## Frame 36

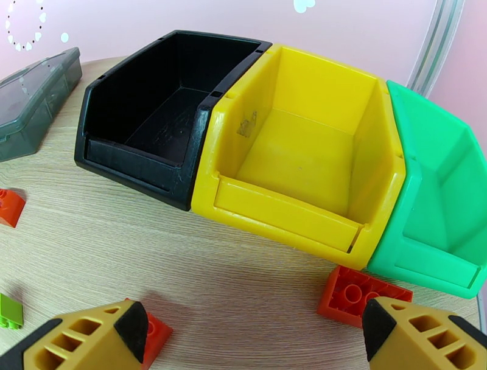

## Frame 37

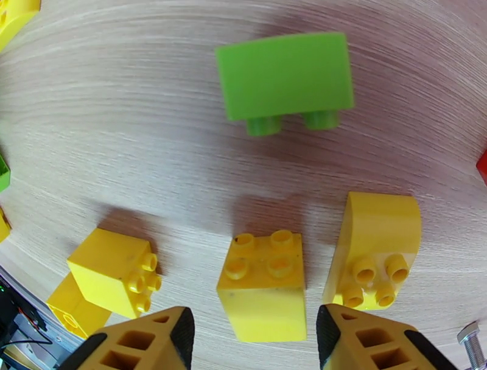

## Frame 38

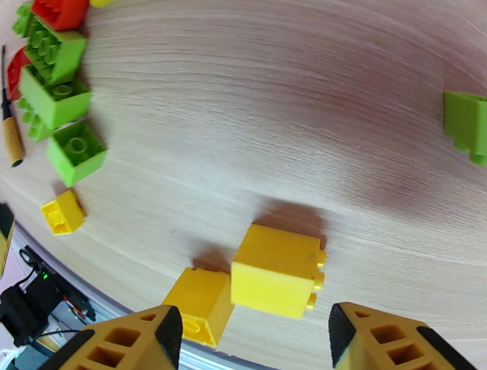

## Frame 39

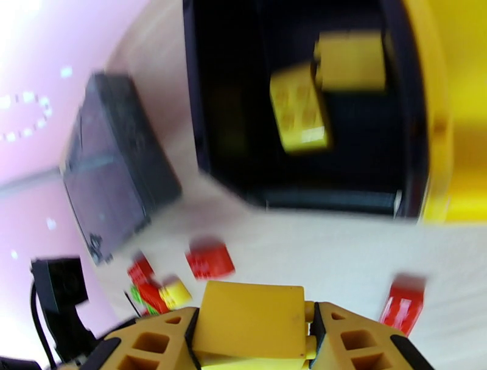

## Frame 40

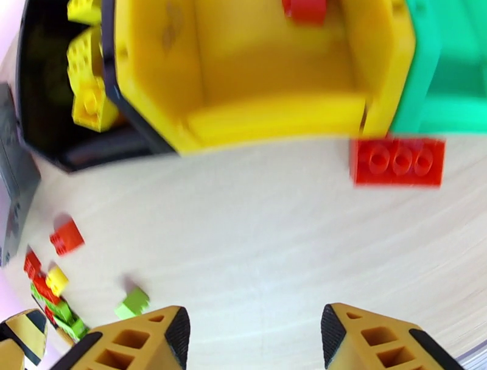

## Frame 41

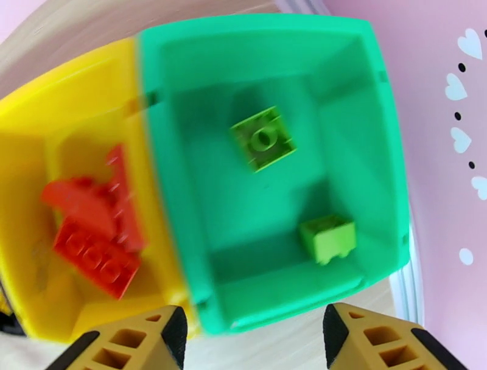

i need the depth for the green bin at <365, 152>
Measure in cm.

Close to 13.7 cm.

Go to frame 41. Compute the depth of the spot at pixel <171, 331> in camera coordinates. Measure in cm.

7.4 cm from the camera.

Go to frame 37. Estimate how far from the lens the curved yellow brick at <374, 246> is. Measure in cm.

It's 8.5 cm away.

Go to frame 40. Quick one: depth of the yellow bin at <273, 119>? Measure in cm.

Close to 12.6 cm.

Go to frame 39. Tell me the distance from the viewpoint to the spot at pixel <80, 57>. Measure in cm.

That's 28.1 cm.

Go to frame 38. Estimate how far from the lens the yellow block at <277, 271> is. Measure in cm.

Roughly 10.9 cm from the viewpoint.

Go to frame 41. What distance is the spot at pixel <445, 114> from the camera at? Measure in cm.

Its depth is about 16.2 cm.

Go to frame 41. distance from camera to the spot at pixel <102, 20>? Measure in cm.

Close to 14.6 cm.

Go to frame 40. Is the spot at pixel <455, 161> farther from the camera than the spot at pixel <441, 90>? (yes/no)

Yes.

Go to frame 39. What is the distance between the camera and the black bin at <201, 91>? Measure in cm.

The depth is 13.2 cm.

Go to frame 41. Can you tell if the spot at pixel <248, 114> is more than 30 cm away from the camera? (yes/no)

No.

